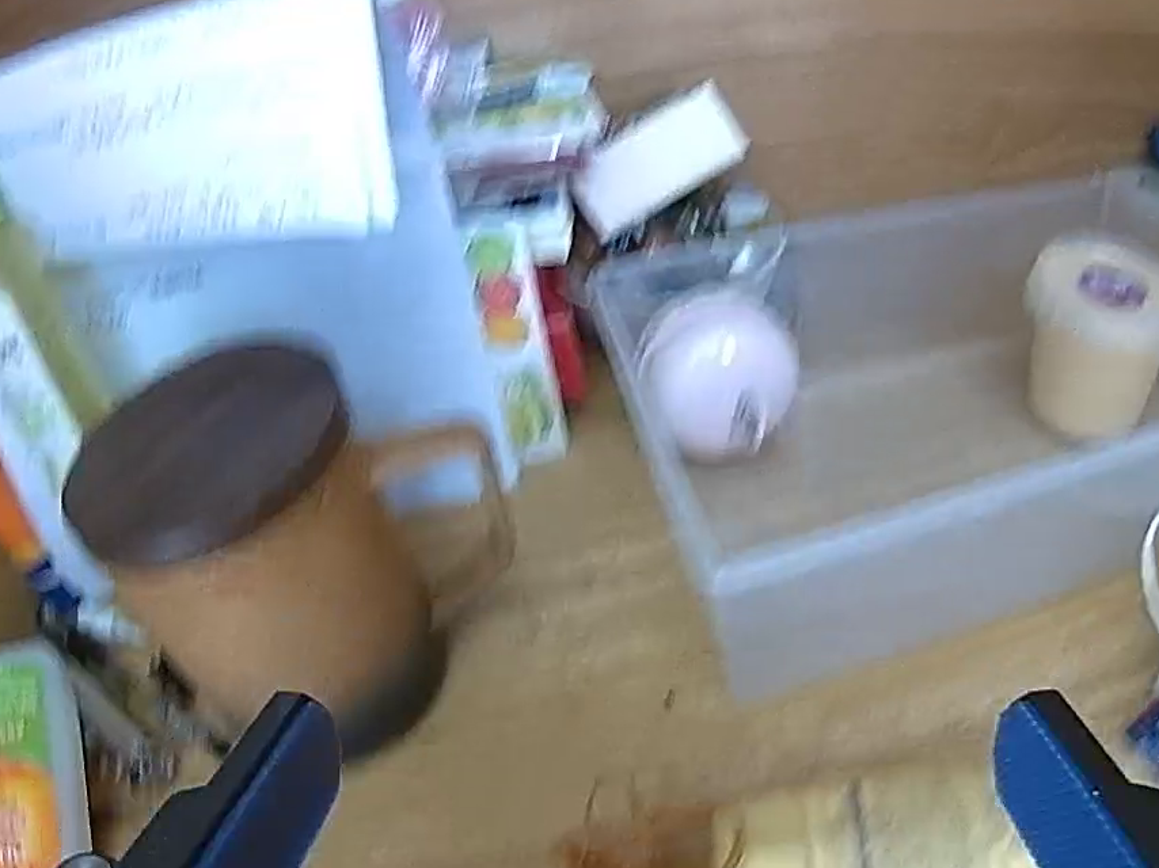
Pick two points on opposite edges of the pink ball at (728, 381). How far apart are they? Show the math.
Physical size ≈ 6.3 cm
Edge pixels: (670, 300), (768, 437)
Size in pixels = √((768 - 670)² + (437 - 300)²) = 168 px
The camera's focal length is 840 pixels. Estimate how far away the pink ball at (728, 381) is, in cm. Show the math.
Depth = focal length × physical size / size in pixels = 840 × 6.3 / 168 = 31.5 cm
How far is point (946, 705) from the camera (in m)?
0.247
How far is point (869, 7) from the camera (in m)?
0.370
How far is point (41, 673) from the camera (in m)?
0.234
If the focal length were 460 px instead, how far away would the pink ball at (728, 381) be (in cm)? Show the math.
Depth = focal length × physical size / size in pixels = 460 × 6.3 / 168 = 17.2 cm
